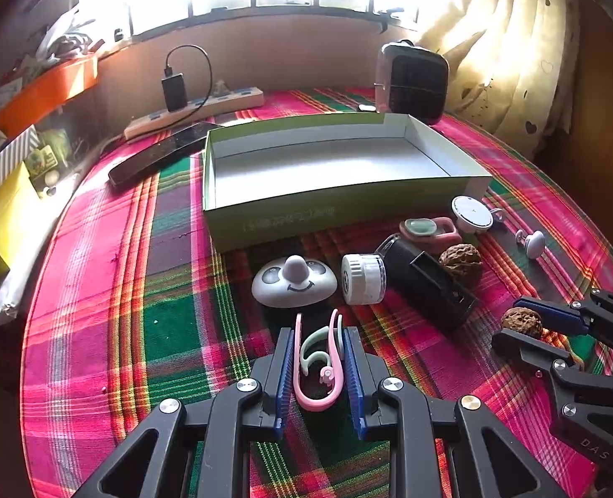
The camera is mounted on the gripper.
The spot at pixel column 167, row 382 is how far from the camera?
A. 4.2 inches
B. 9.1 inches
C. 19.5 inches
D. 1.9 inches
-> A
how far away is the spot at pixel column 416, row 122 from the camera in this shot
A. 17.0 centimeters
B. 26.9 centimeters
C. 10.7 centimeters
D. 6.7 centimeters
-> B
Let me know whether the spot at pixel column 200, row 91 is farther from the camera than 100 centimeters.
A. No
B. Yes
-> A
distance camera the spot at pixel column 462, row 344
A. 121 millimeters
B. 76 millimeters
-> A
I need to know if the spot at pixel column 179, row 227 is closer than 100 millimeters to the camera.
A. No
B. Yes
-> A
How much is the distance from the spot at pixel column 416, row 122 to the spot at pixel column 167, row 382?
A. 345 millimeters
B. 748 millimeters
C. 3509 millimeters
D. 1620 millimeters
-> A
